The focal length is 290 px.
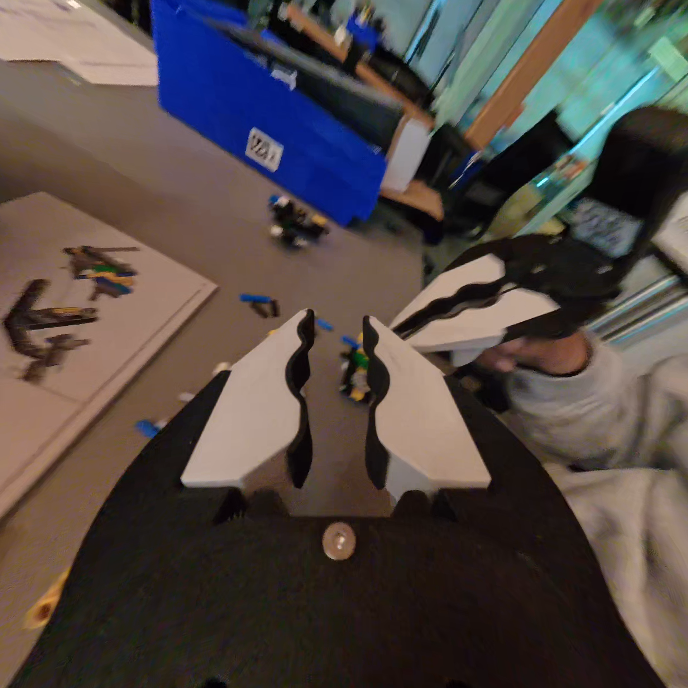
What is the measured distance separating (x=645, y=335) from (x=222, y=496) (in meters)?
3.120

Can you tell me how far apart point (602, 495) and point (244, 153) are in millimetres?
504

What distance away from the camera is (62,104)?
0.873ft

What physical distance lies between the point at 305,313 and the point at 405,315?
85mm

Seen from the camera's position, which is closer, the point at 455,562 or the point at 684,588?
the point at 455,562

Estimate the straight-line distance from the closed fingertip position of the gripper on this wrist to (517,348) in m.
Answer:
0.139

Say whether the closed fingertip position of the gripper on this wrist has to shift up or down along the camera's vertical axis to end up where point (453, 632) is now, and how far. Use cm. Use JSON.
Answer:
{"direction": "down", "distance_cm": 5.5}

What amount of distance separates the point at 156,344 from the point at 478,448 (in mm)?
184

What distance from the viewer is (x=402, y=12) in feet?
15.383

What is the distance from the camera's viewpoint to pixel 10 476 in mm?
116

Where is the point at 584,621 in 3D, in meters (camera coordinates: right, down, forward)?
(0.037, 0.043, 0.044)

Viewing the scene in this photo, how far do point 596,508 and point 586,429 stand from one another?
0.341 feet

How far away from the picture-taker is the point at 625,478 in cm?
23.4

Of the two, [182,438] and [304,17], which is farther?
[304,17]

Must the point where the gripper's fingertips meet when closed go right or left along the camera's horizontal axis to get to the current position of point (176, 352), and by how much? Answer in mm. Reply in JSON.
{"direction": "left", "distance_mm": 107}

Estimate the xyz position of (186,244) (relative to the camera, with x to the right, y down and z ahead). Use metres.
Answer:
(-0.132, -0.083, 0.243)

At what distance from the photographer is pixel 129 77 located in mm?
354

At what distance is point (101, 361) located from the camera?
15.7 cm

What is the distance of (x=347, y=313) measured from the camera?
0.978ft

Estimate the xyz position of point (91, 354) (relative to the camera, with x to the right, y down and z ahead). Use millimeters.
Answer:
(-137, 6, 157)

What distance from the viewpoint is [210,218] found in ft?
0.909

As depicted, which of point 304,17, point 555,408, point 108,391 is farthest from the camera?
point 304,17

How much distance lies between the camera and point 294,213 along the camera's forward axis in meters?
0.314

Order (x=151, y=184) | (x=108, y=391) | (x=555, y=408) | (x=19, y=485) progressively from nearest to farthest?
(x=19, y=485), (x=108, y=391), (x=151, y=184), (x=555, y=408)

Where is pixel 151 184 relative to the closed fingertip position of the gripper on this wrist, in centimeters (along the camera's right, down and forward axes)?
(-17.6, -13.1, 11.0)

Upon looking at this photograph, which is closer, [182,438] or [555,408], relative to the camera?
[182,438]

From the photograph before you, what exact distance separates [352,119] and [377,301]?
0.231 m
